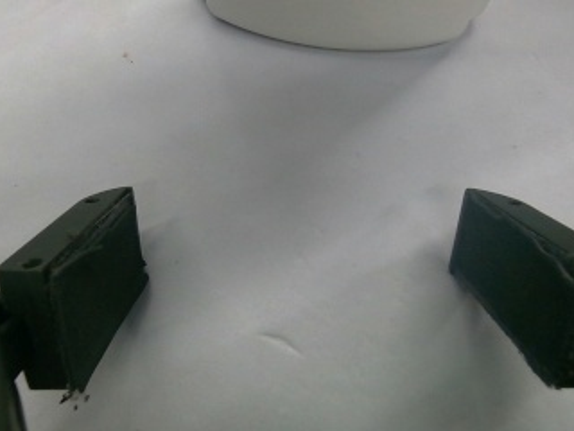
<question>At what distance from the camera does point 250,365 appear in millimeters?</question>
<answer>91 mm</answer>
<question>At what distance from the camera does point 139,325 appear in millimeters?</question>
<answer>93 mm</answer>
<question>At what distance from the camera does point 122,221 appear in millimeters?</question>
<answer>81 mm</answer>
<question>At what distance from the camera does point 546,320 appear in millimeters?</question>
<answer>67 mm</answer>
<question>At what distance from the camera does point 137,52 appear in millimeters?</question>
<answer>131 mm</answer>
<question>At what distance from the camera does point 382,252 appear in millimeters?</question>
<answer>105 mm</answer>
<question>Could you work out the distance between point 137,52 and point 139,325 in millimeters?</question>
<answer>92 mm</answer>
